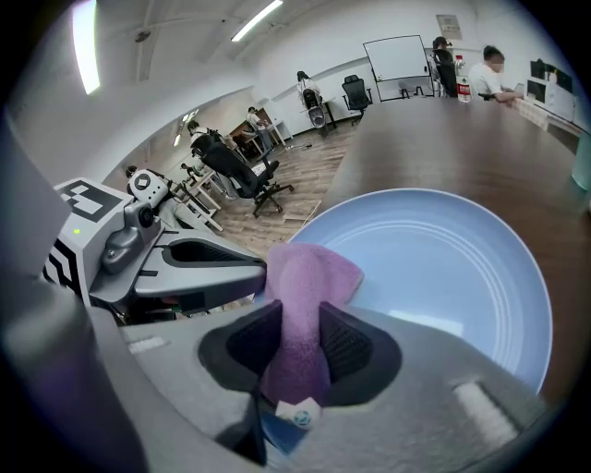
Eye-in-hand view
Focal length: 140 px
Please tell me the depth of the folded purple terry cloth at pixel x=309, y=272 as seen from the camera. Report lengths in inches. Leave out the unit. 4.2
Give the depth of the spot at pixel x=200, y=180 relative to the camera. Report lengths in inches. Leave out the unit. 105.9
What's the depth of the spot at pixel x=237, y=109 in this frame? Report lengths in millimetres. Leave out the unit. 3573
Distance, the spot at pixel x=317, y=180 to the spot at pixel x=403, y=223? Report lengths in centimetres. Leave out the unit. 188.3
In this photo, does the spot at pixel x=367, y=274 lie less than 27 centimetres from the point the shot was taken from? Yes.
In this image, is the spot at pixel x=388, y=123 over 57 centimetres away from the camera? No.
